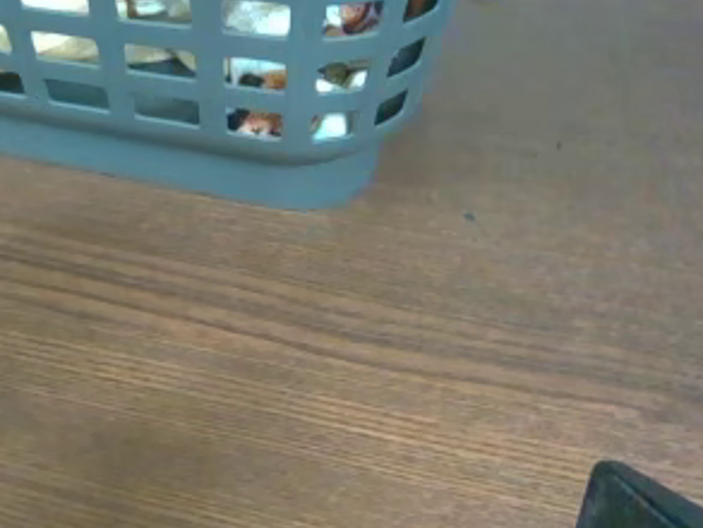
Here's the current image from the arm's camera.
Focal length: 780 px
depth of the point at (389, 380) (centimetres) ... 27.6
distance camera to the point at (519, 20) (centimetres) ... 44.7
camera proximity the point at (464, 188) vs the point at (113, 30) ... point at (113, 30)
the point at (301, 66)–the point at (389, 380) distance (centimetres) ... 11.1
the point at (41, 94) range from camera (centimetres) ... 29.2
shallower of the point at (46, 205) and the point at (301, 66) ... point at (301, 66)
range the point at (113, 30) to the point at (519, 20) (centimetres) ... 26.1
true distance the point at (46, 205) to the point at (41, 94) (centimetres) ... 4.8
